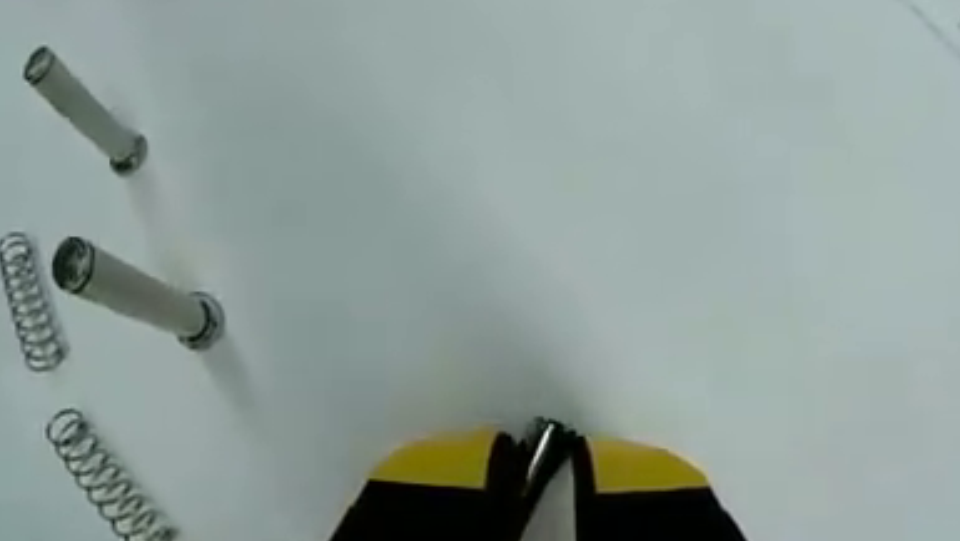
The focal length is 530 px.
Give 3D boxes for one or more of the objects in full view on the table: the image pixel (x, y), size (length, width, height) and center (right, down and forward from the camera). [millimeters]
metal cylinder: [81, 268], [15, 12, 59], [-82, 10, 113] mm

